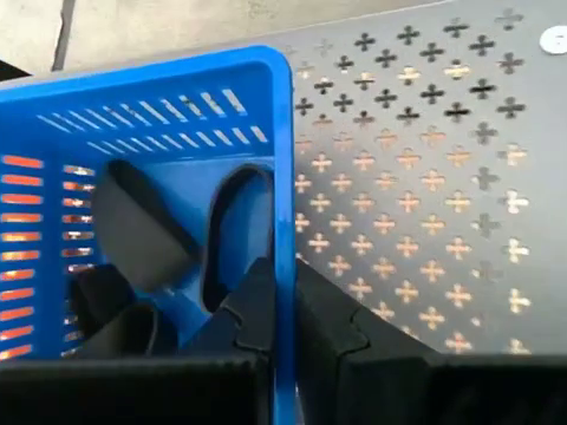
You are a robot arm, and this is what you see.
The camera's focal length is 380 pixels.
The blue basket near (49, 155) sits 147 mm from the camera.
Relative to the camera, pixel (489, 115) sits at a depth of 135 mm.
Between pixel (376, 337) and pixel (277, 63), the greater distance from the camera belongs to pixel (277, 63).
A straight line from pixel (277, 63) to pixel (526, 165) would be 90 mm long.
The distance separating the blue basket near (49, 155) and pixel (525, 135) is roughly 174 mm.
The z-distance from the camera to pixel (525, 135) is 131 mm.
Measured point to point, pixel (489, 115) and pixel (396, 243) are 53 mm apart.
